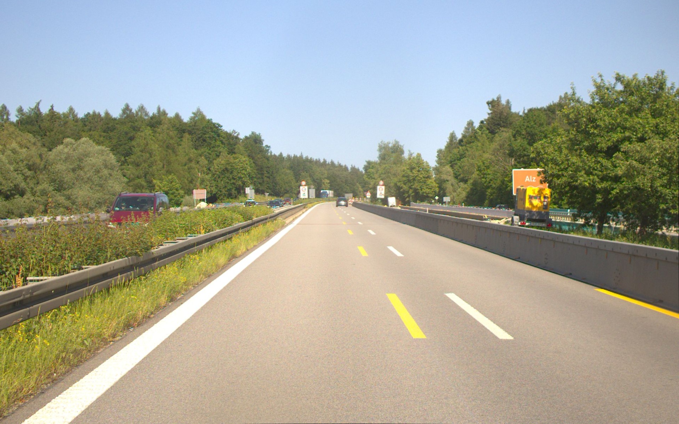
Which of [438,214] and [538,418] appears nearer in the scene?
[538,418]

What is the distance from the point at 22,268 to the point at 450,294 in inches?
295

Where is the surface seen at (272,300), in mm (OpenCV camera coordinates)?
(-937, 1326, 17393)

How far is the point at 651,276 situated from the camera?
58.3ft

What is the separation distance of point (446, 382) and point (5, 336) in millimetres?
3973

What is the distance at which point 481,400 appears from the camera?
351 inches

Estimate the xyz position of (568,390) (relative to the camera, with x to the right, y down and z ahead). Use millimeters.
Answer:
(1809, 1422, 9469)

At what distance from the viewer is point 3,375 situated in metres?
8.54

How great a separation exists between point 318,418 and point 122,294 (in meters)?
6.05

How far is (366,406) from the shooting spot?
8.78 metres

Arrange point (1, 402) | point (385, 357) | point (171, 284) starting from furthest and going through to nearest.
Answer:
point (171, 284) → point (385, 357) → point (1, 402)

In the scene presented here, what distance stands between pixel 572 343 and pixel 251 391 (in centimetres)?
428

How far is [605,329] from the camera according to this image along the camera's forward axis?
13.8m

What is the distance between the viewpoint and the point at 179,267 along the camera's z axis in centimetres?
1913

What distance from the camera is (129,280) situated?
49.3ft

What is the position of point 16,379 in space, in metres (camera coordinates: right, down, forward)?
(-2.34, 1.24, 8.81)

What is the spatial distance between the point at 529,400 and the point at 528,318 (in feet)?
19.8

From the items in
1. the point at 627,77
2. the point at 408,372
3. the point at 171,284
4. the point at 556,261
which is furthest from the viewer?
the point at 627,77

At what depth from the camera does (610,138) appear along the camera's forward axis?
4486 cm

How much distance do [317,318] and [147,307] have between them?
7.02 feet

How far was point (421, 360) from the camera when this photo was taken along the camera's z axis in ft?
36.7

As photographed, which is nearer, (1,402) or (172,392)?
(1,402)

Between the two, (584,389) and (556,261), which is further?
(556,261)
